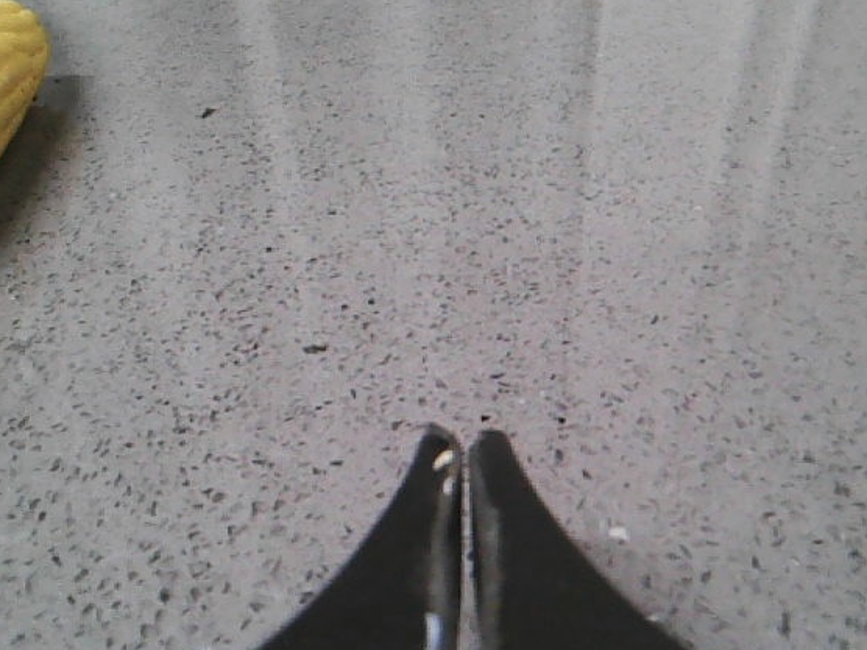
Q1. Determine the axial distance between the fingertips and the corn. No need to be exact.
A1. About 199 mm.

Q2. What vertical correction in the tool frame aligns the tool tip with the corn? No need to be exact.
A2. Up by 54 mm.

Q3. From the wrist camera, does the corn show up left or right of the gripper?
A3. Left.

